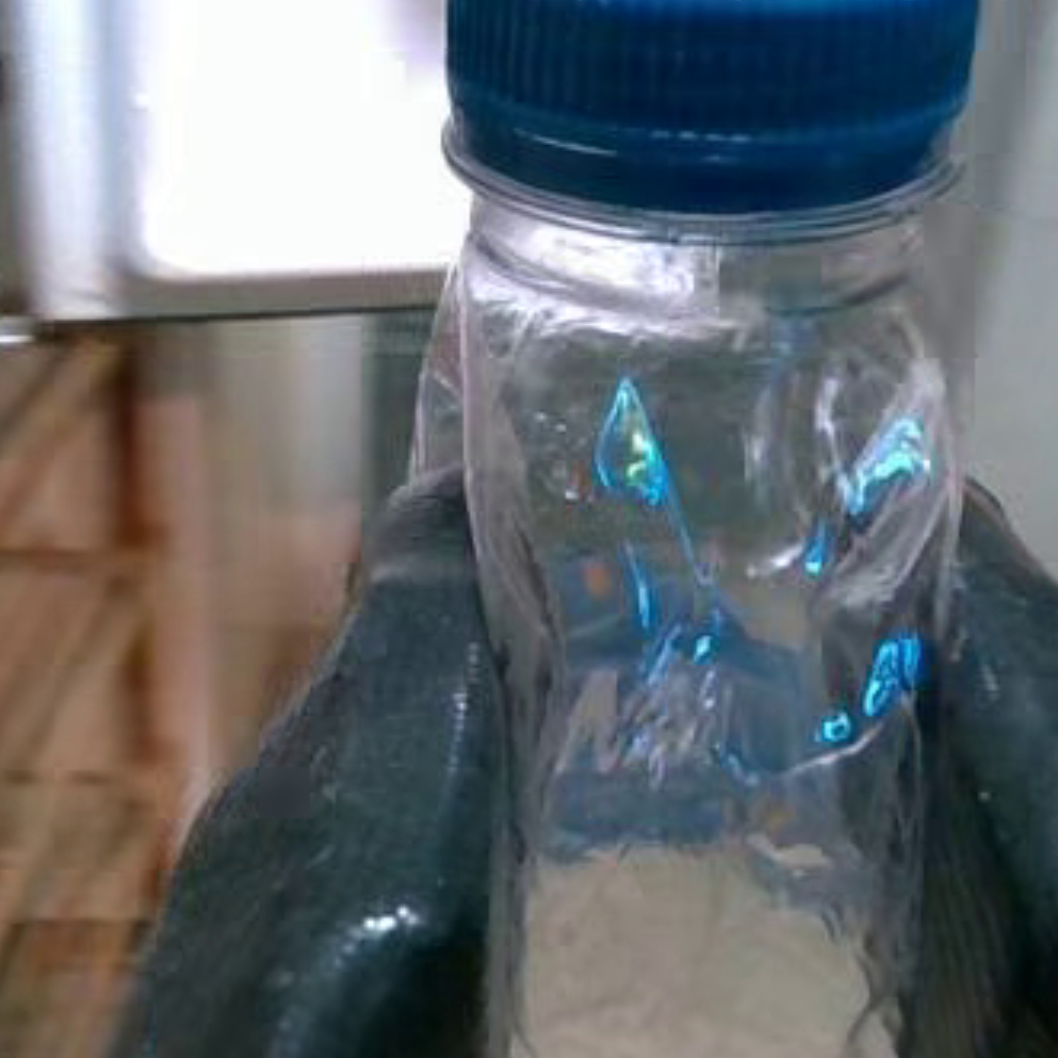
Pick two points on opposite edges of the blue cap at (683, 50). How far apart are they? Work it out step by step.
True size ≈ 2.8 cm
Edges: (448, 38), (971, 65)
Size in pixels = √((971 − 448)² + (65 − 38)²) = 524 px
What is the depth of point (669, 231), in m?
0.068
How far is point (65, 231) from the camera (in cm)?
61.7
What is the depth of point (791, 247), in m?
0.068
